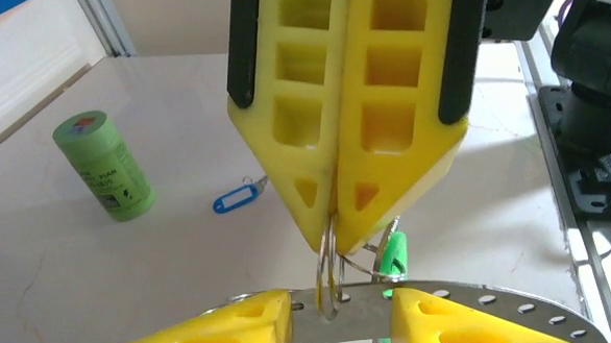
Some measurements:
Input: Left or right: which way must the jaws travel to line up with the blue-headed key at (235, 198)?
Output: Left.
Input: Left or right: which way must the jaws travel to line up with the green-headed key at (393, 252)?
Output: Right.
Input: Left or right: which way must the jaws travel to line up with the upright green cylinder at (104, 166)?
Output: Left.
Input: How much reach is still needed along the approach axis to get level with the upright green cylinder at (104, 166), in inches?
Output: About 10.5 inches.
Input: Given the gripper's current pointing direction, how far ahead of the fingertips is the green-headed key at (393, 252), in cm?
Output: 1.8 centimeters.
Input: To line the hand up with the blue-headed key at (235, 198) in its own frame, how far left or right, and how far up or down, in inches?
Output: 4.2 inches to the left / 5.9 inches down.
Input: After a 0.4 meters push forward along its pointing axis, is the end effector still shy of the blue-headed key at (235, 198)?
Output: No.
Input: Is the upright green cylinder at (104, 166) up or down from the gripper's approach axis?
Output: Down.
